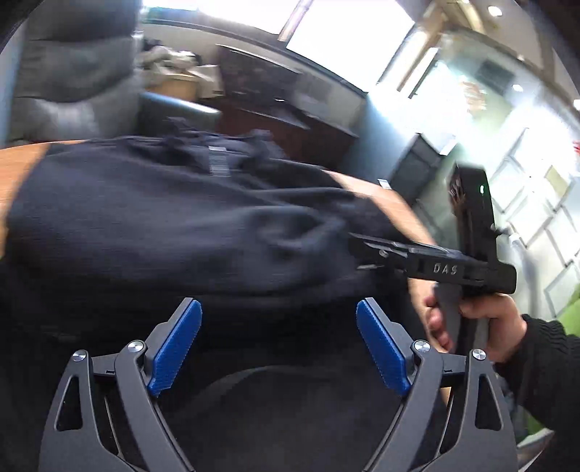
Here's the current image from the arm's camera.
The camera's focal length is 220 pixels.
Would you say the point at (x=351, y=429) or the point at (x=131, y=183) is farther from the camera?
point at (x=131, y=183)
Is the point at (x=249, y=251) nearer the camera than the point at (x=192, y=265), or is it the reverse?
point at (x=192, y=265)
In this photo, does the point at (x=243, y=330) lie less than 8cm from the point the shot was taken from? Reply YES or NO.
NO
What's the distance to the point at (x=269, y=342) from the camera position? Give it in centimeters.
15.8
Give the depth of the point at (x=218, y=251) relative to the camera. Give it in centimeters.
15.4
